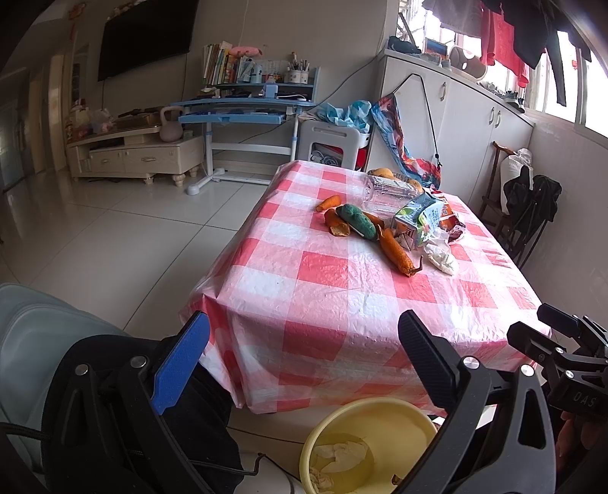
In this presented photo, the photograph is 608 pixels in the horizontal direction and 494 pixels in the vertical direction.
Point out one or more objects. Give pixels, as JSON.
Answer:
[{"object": "clear plastic jar", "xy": [384, 192]}]

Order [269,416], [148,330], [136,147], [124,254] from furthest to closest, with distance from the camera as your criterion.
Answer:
[136,147], [124,254], [148,330], [269,416]

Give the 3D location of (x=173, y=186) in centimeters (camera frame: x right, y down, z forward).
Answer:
(-87.1, -41.1, 137.1)

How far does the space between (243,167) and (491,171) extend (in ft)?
5.705

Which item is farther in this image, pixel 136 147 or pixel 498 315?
pixel 136 147

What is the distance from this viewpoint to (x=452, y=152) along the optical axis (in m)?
1.127

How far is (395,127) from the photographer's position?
42.61 inches

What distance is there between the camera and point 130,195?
123.1 cm

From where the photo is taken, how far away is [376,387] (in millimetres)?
259

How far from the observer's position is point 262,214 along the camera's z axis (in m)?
0.339

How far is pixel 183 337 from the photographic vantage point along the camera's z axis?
0.273 ft

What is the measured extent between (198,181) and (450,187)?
1.626 meters

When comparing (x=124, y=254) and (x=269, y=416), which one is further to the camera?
(x=124, y=254)

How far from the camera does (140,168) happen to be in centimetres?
129.5

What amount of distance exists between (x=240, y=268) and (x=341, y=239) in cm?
14.4

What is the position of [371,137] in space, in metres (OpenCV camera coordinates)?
(0.386, -0.615, 1.173)

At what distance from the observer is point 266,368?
0.832 ft

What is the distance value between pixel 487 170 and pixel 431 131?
1.646 ft
